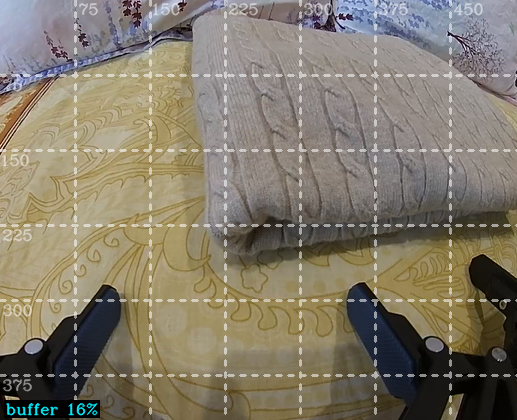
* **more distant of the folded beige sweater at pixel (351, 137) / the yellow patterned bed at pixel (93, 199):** the yellow patterned bed
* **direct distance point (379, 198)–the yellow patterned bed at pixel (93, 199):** 0.150 m
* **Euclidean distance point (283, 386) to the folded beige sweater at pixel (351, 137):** 0.107 m
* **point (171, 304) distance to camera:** 0.110 m
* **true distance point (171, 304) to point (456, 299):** 0.148 m
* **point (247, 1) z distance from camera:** 0.230 m
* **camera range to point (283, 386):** 0.092 m
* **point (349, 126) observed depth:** 0.110 m
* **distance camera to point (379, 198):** 0.108 m
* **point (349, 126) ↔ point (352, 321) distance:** 0.083 m
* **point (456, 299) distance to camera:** 0.116 m
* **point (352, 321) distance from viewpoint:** 0.105 m
